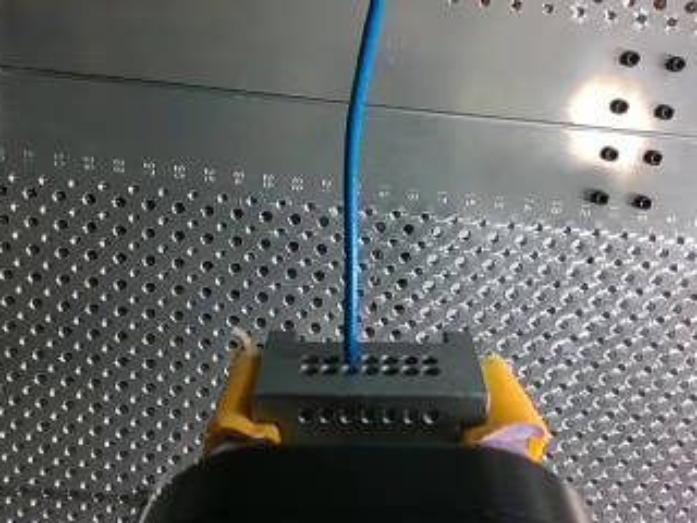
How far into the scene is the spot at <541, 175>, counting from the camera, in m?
0.445 m.

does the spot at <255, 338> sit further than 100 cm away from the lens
No.

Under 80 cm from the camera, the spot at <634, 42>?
Yes.

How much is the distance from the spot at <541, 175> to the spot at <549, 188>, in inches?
0.4 in.

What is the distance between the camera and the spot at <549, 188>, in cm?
44.7 cm.

